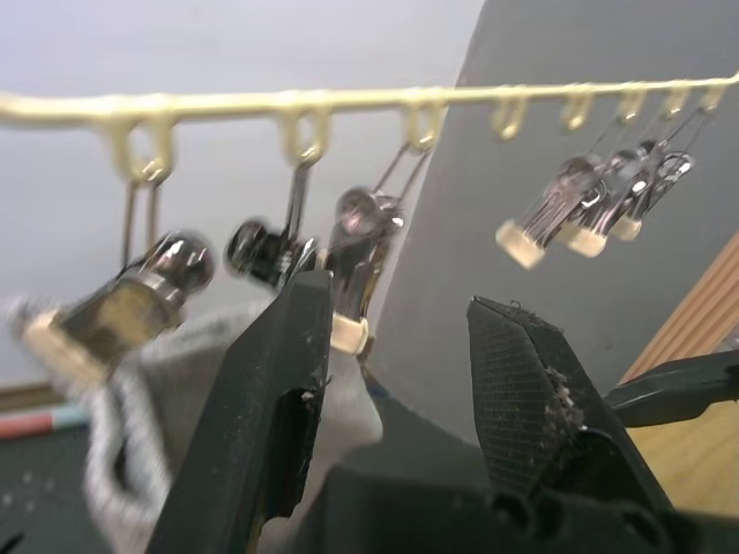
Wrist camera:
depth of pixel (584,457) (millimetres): 66
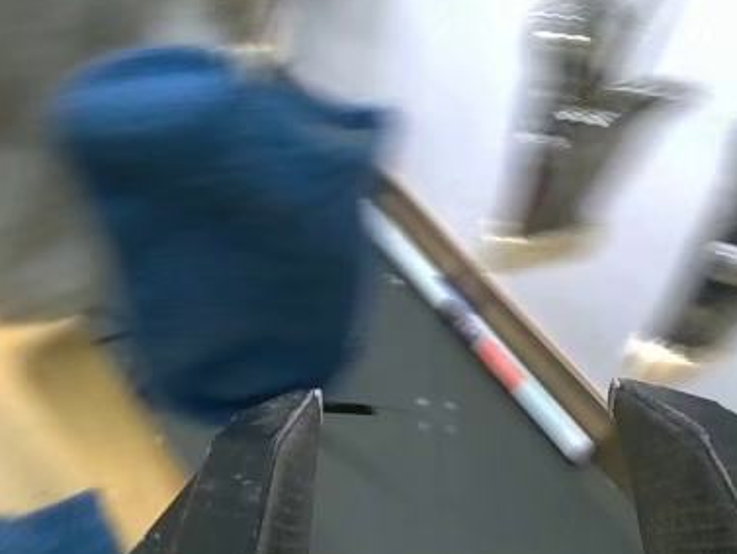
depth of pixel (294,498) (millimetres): 83
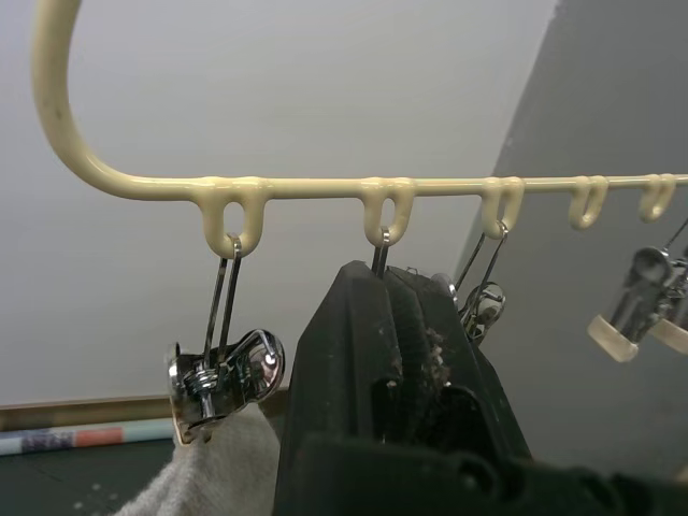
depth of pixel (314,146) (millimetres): 663
